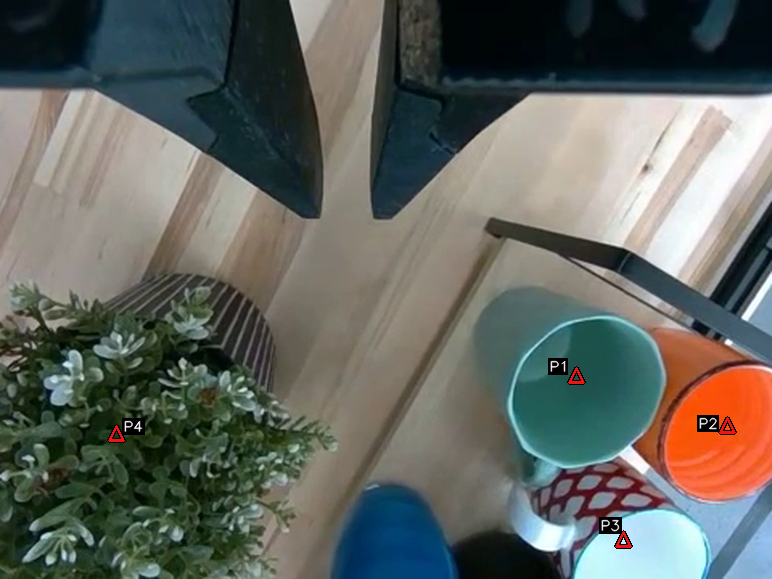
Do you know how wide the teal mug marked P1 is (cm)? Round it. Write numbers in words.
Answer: eleven centimetres
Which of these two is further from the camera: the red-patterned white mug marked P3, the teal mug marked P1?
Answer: the teal mug
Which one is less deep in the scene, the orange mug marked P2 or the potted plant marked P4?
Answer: the potted plant
